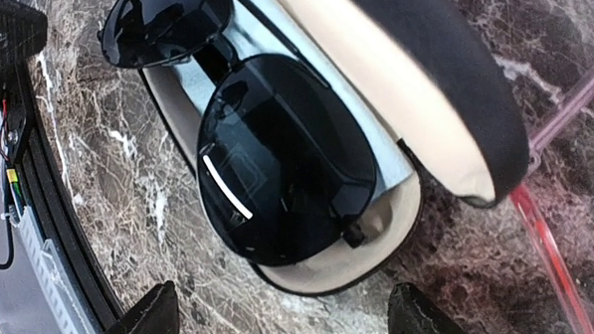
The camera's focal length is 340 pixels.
Input: In the wrist view, how should the gripper be shifted to sit in line with the translucent temple at (555, 249)?
Output: Right by 8.7 cm / up by 1.9 cm
Input: In the wrist view, how should the gripper be shifted to sit in line with the black sunglasses at (272, 159)?
Output: Left by 0.3 cm / up by 3.9 cm
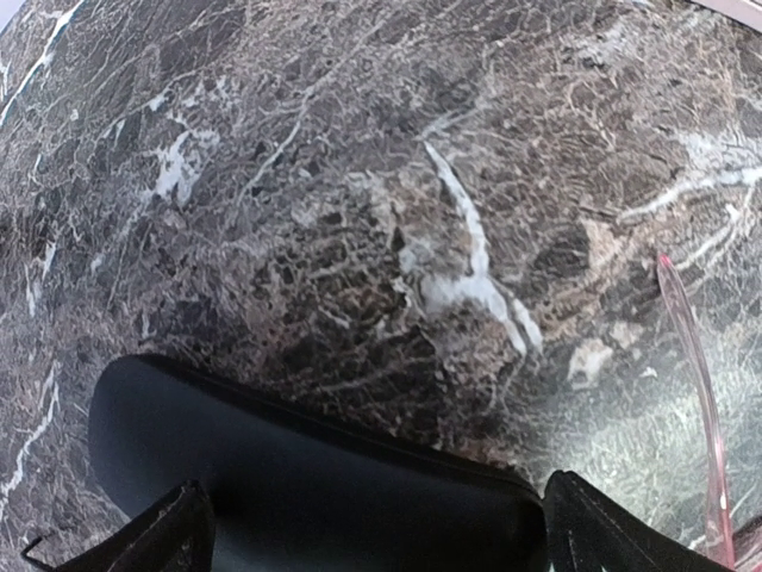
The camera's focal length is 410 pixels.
Input: In the wrist view, how should the gripper be shifted to sit in line with the black case at (298, 465)?
Output: Left by 2.1 cm / up by 0.5 cm
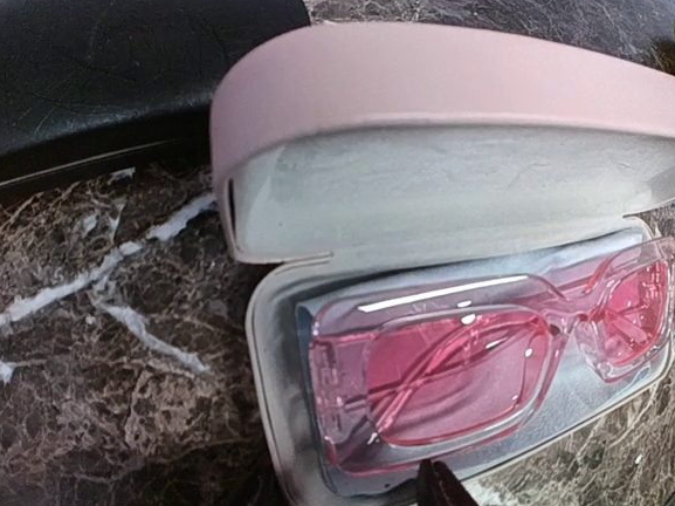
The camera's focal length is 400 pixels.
Input: In the wrist view, how should the gripper be shifted to sit in line with the pink oblong hard case at (270, 374)?
Output: Left by 1.9 cm / up by 2.8 cm
